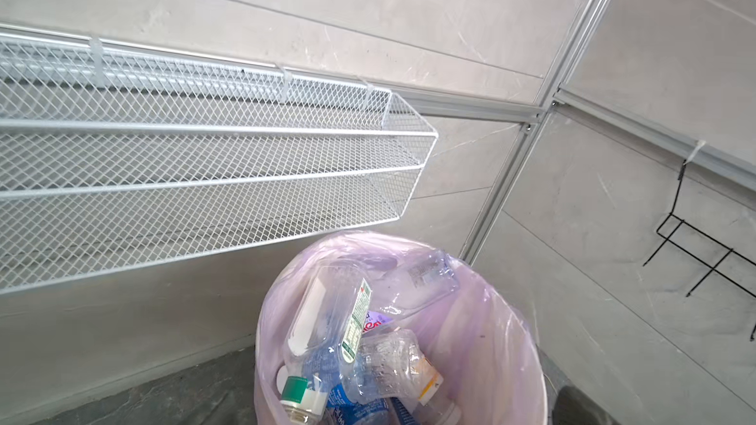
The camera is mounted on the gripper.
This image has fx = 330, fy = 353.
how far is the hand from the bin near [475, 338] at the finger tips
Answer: 32.3 cm
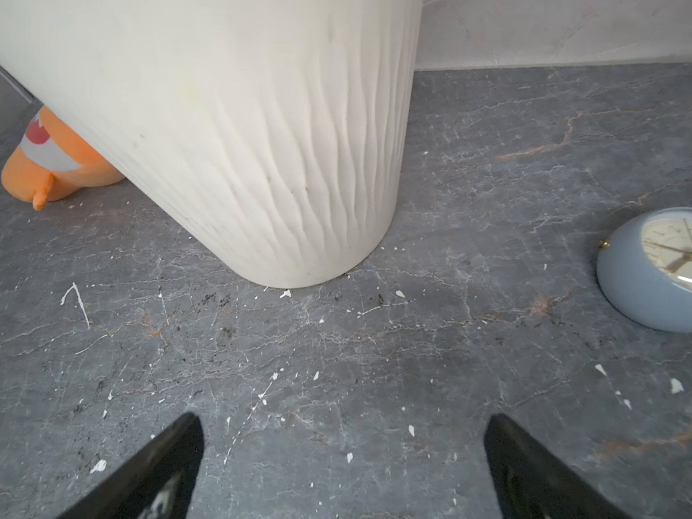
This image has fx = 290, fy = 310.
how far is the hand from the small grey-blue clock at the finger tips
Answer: 26.6 cm
